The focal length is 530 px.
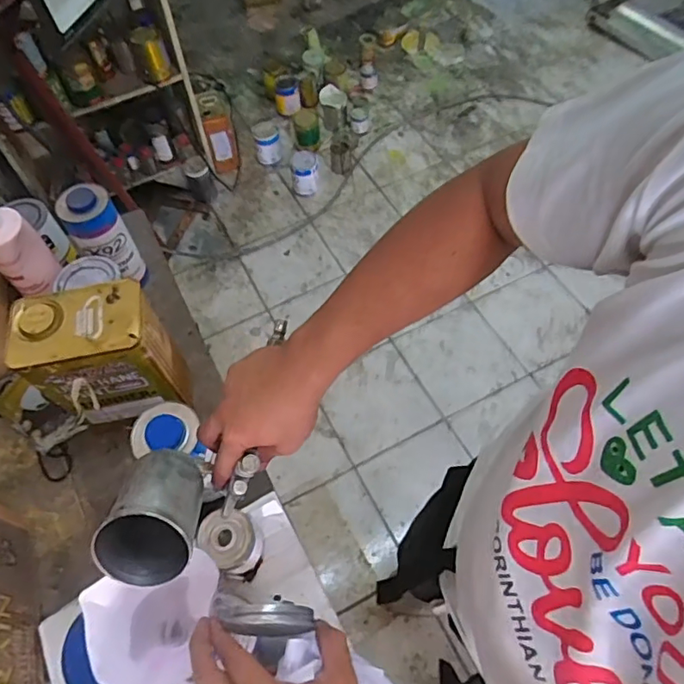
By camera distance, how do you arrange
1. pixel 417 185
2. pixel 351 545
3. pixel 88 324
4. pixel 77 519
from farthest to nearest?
pixel 417 185, pixel 351 545, pixel 77 519, pixel 88 324

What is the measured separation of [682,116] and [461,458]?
1.303m

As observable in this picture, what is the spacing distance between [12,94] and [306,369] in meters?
1.450

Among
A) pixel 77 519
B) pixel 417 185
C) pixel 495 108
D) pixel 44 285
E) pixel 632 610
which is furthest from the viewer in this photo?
pixel 495 108

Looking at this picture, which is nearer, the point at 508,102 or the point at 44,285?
the point at 44,285

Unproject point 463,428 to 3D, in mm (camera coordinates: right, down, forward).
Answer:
(348, 247, 1561)

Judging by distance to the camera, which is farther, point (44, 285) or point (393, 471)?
point (393, 471)

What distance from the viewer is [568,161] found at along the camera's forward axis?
339mm

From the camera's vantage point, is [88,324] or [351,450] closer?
[88,324]

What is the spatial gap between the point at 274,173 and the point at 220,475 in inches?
75.23

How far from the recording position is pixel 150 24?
5.566 ft

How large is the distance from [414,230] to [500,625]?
1.016 feet

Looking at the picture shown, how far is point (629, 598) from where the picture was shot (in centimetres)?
29.2

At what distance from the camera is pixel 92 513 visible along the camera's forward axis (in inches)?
30.38

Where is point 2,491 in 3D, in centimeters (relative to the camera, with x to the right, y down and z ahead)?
(-52.5, 23.0, 81.0)

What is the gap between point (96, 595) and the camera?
1.547ft

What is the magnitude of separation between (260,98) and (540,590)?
2502mm

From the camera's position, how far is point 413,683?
1.240m

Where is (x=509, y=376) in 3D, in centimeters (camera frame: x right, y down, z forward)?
(52.7, 10.6, 171.8)

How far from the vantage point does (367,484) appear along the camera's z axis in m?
1.483

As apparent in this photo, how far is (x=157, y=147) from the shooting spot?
75.42 inches

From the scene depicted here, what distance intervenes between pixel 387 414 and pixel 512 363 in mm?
445

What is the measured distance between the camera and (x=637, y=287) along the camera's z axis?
280mm
